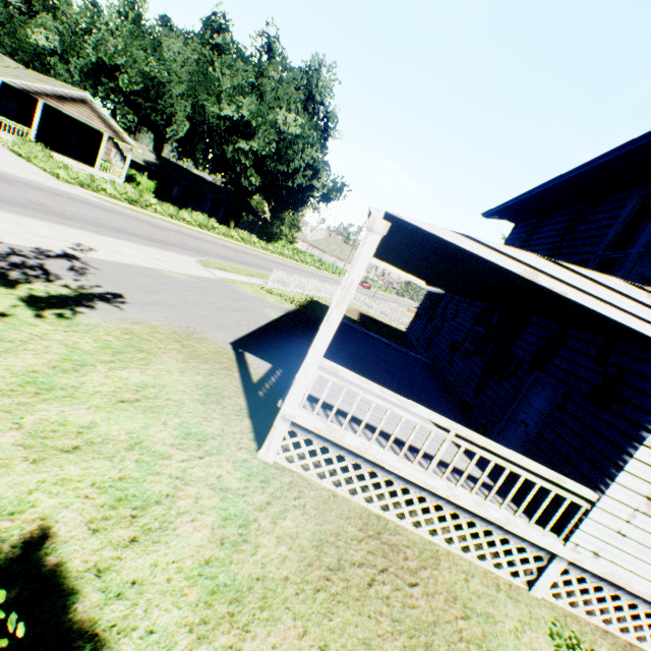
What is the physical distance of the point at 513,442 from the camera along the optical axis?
24.9 ft

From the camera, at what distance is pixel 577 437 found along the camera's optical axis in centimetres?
590

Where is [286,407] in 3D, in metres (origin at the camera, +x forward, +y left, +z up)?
(5.36, 0.64, -1.35)

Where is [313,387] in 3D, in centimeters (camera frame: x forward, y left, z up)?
(686, 25, -130)

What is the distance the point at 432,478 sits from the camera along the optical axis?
5348mm

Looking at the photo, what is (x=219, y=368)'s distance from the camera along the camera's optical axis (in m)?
7.80

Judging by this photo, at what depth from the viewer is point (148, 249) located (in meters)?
15.4

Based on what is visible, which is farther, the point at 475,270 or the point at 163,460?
the point at 475,270

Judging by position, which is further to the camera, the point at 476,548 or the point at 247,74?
the point at 247,74

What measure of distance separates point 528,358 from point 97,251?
14363 millimetres

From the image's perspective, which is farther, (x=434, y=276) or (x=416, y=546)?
(x=434, y=276)

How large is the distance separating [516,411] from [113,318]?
32.8 feet

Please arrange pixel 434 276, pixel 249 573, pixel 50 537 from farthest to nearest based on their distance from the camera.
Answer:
pixel 434 276 > pixel 249 573 > pixel 50 537

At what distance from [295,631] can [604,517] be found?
4941 millimetres

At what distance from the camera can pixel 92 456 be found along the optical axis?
4.14 metres

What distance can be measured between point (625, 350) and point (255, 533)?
269 inches

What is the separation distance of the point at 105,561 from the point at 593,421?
736 centimetres

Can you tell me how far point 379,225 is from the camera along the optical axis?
468 centimetres

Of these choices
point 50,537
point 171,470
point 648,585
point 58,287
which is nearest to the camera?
point 50,537

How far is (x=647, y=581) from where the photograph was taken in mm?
5129

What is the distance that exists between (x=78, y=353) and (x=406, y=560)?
6.55 meters

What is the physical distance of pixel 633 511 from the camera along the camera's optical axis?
4.97 m

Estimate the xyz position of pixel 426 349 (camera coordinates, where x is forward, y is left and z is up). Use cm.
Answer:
(1733, -539, -127)
